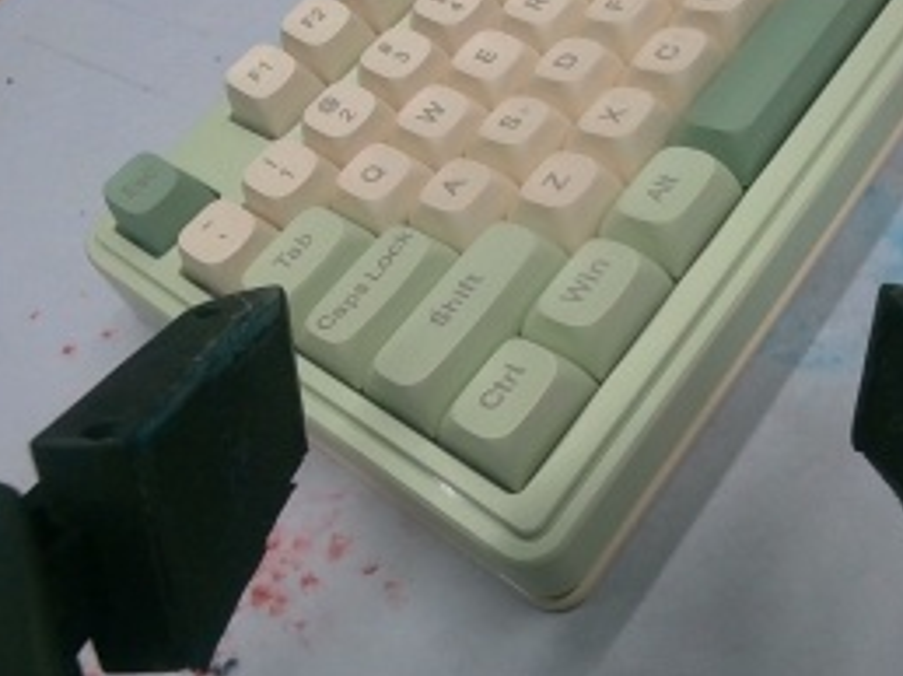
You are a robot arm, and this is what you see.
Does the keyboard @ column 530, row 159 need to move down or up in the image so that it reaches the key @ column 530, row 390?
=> Down.
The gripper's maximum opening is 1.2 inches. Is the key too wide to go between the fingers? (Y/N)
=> N.
